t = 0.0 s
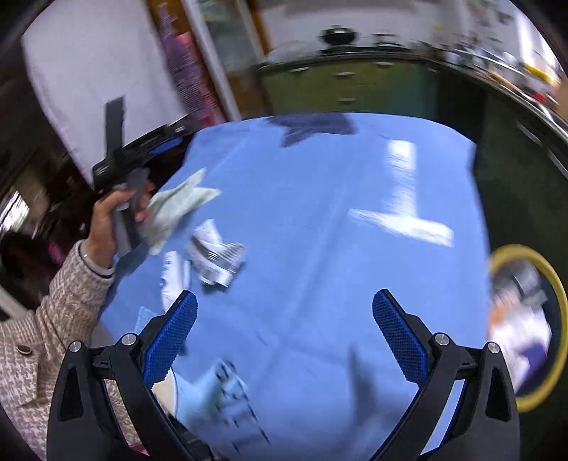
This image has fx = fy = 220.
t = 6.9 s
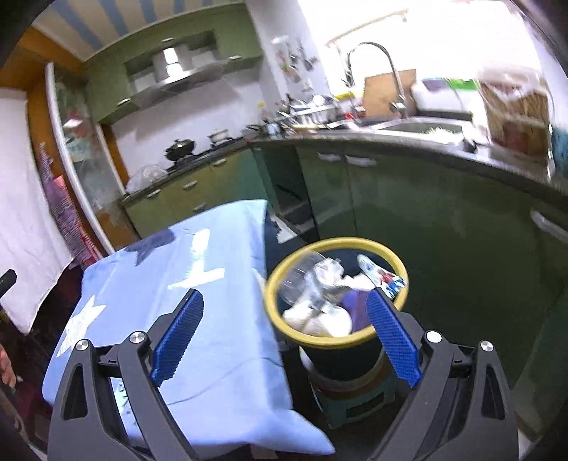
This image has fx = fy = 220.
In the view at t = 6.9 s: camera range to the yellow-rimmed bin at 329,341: 24.4 cm
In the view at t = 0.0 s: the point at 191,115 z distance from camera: 114.9 cm
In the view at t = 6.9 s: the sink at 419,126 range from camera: 72.4 cm
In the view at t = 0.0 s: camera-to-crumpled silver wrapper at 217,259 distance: 21.7 cm
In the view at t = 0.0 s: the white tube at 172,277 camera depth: 20.8 cm
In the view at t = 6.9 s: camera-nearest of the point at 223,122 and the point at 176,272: the point at 176,272
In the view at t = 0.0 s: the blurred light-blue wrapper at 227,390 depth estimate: 14.6 cm
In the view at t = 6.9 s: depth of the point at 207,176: 178.5 cm
